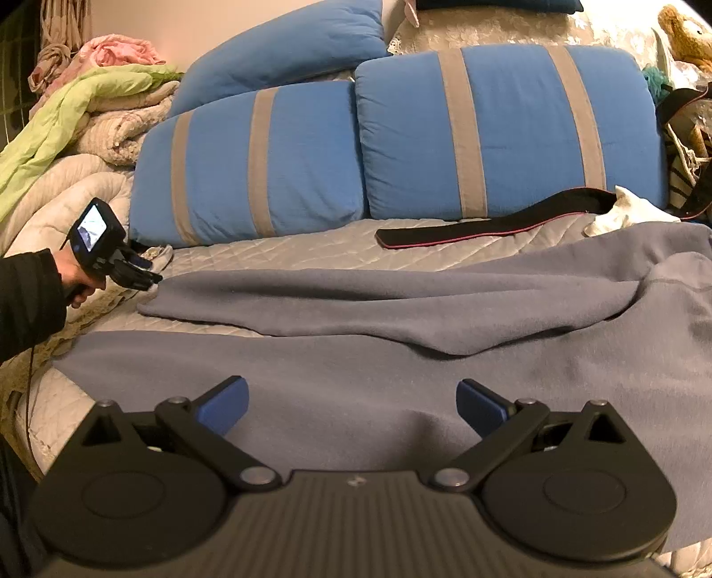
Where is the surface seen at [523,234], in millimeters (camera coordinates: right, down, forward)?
(238, -93, 413)

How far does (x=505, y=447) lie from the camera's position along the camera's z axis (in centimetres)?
6.4

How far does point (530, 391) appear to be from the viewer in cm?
18.0

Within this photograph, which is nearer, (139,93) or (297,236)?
(297,236)

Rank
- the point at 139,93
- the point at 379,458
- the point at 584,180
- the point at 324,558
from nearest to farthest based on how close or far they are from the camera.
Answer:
the point at 324,558 → the point at 379,458 → the point at 584,180 → the point at 139,93

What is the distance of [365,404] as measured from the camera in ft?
0.653

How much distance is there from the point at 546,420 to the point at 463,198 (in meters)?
0.480

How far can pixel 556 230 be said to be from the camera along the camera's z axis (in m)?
0.384

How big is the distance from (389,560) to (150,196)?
0.818m

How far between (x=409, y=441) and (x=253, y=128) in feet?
2.063

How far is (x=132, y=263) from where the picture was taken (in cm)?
44.4

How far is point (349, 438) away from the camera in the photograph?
0.572ft

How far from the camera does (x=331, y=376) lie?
9.30 inches

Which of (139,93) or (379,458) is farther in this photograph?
(139,93)

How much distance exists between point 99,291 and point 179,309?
31.4 centimetres

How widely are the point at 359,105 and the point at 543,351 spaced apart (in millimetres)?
519

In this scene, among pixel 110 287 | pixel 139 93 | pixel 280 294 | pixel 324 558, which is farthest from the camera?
pixel 139 93

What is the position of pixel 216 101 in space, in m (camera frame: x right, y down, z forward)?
(-0.302, -0.442, 0.589)

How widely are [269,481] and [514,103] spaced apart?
1.889 ft

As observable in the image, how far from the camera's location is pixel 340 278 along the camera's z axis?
318 mm

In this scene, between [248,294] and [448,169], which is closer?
[248,294]

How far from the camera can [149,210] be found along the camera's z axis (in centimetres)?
64.4

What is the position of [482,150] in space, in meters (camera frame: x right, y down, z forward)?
(0.204, -0.240, 0.457)
